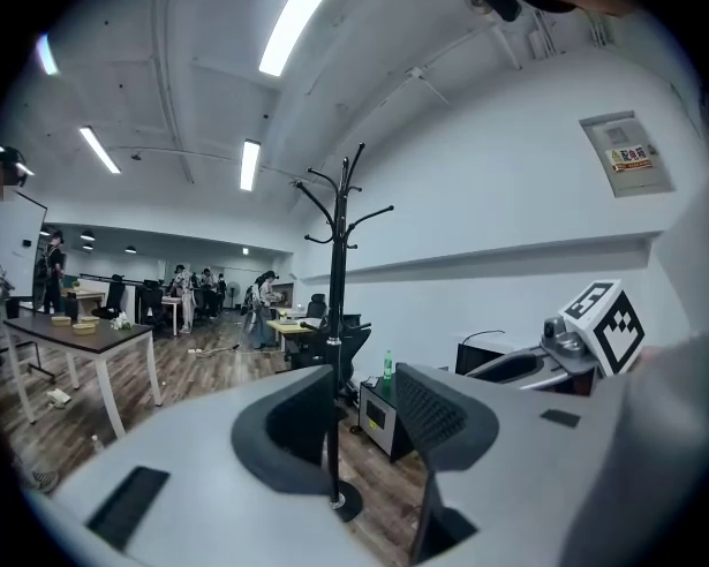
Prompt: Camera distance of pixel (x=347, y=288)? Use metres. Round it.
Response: 2.5 metres

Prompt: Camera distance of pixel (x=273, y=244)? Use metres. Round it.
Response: 4.0 metres

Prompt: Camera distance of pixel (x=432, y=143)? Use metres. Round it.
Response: 1.3 metres

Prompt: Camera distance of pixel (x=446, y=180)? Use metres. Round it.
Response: 1.2 metres

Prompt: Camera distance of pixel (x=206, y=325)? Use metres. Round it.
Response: 3.8 metres

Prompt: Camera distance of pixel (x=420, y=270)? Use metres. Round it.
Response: 1.5 metres

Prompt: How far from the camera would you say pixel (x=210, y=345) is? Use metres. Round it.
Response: 2.7 metres

